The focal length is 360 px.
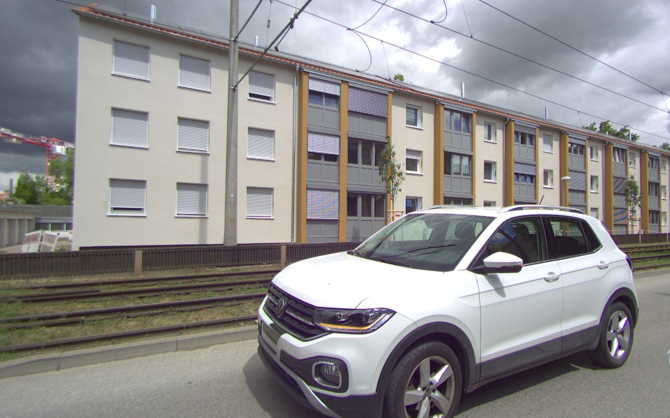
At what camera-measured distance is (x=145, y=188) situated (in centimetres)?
1440

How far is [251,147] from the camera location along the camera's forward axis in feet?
54.6

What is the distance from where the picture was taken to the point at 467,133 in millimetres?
22838

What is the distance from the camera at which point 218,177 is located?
15.8m

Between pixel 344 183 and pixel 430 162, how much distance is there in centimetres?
653

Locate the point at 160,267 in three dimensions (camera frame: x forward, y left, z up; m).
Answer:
(9.59, 4.66, -1.49)

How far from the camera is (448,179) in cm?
2192

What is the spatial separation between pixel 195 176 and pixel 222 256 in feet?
20.2

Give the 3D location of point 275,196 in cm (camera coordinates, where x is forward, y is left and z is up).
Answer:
(1701, 281, 58)

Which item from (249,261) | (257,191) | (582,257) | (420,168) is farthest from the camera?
(420,168)

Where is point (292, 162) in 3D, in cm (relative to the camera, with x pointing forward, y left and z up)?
(1738, 205, 219)

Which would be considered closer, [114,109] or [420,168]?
[114,109]

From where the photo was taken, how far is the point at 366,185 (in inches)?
748

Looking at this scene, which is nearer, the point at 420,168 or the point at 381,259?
the point at 381,259

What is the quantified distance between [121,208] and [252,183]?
209 inches

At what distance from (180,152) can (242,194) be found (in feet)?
10.1

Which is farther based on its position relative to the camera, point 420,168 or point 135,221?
point 420,168

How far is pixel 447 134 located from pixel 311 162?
9458 millimetres

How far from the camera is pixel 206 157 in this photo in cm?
1553

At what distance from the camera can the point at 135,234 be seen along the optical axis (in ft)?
46.5

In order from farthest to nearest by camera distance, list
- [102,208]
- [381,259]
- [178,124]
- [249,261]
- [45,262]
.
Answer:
[178,124] > [102,208] > [249,261] > [45,262] > [381,259]

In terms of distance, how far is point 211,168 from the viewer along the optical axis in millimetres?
15601

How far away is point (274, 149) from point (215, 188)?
330 cm
